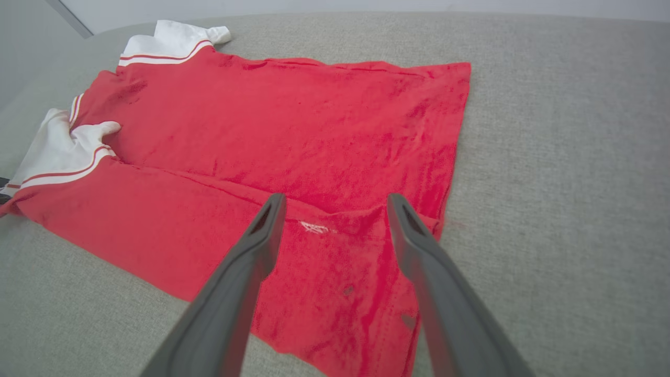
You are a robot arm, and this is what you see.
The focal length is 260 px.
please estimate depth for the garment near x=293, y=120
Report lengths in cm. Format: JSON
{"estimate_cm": 22.6}

